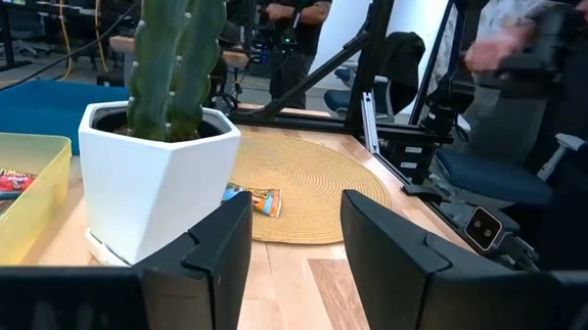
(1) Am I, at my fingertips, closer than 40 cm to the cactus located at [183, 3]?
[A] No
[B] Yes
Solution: B
